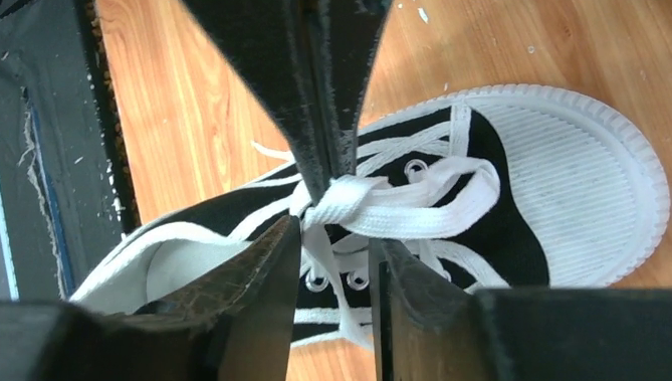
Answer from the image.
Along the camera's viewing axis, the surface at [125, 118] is 29.4 cm out.
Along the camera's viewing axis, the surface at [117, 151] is 30.1 cm out.
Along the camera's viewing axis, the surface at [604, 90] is 17.5 cm out.
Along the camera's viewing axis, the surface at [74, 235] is 31.2 cm out.
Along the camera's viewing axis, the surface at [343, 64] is 9.4 cm out.
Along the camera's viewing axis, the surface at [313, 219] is 13.4 cm out.
